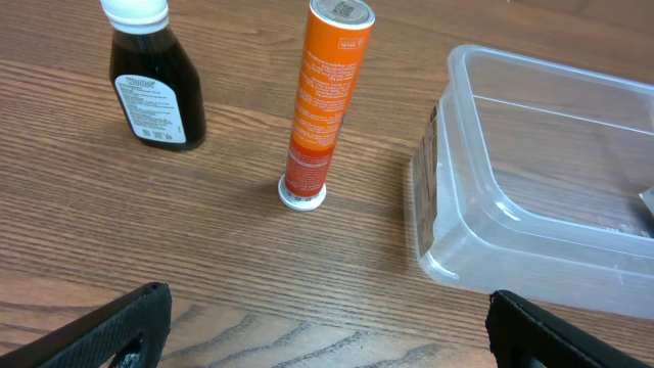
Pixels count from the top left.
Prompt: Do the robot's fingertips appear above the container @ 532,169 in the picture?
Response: no

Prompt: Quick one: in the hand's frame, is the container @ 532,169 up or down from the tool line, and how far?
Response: down by 1.9 inches

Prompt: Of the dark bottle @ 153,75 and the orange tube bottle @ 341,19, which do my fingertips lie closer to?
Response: the orange tube bottle

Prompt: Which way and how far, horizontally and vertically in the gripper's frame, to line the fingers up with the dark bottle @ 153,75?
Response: left by 3.9 inches, up by 1.8 inches

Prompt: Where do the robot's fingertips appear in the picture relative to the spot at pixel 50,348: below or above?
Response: above

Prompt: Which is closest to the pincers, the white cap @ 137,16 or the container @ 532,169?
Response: the white cap

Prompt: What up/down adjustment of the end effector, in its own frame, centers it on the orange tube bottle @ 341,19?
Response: up by 2.9 inches

